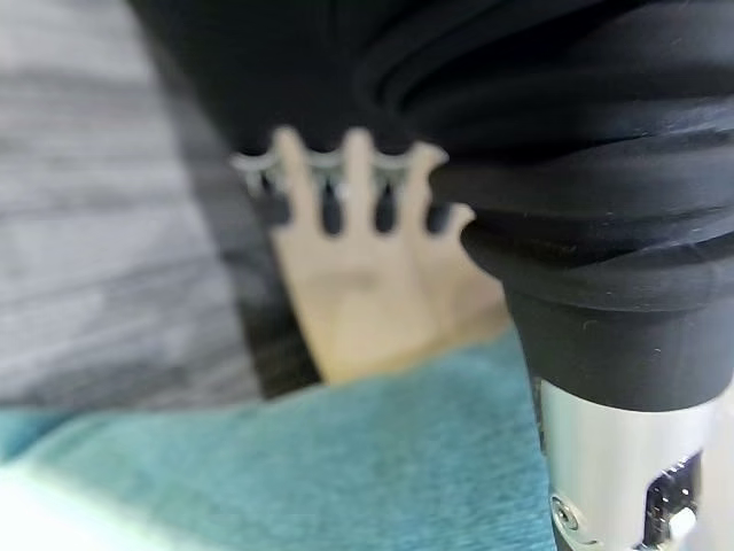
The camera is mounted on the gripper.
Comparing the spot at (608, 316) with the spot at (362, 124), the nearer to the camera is the spot at (608, 316).
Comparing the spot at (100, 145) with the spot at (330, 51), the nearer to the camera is the spot at (330, 51).
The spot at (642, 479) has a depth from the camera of 3 inches.
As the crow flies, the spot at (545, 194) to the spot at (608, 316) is 1 inch.
